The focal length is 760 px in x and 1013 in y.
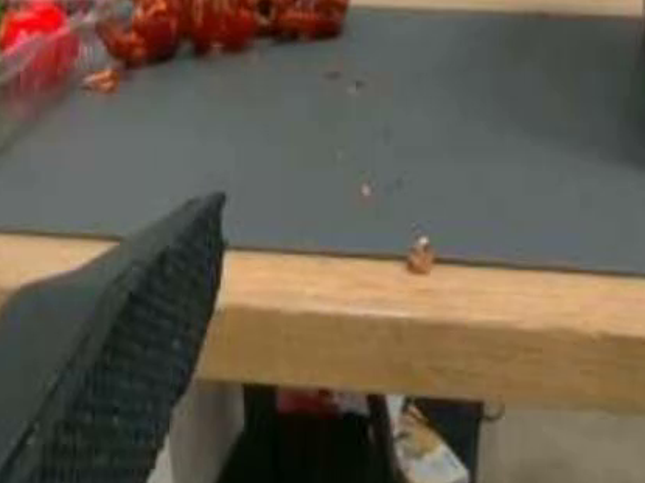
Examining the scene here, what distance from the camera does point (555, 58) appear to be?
1.549 feet

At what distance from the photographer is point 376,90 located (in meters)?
0.428

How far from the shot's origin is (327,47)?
52.9 centimetres

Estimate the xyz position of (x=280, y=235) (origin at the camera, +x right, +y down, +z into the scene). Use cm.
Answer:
(-1.4, -0.2, 28.5)

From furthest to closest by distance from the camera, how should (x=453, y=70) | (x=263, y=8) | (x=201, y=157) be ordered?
(x=263, y=8), (x=453, y=70), (x=201, y=157)

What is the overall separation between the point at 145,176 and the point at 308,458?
1129mm

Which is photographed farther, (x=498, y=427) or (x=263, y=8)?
(x=498, y=427)

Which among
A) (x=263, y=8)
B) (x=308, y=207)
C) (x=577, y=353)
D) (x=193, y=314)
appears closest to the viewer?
(x=193, y=314)

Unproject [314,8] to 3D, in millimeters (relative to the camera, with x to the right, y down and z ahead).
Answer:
(-4, -131, 564)

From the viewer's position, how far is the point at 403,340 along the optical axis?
0.234 metres

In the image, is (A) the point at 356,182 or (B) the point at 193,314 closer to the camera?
(B) the point at 193,314

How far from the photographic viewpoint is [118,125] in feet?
1.340

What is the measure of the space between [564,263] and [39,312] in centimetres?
18.8

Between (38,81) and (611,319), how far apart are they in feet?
1.041

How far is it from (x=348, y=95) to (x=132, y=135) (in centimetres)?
11.4

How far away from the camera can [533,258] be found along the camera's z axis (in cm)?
25.2

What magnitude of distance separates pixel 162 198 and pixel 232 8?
0.791 feet

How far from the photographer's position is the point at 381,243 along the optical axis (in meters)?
0.273

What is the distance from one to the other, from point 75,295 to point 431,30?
0.482 meters

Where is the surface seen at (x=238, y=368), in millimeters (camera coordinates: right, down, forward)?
(-26, 31, 256)

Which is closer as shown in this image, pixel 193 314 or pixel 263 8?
pixel 193 314

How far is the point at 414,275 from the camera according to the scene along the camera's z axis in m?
0.253

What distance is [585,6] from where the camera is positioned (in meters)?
0.612
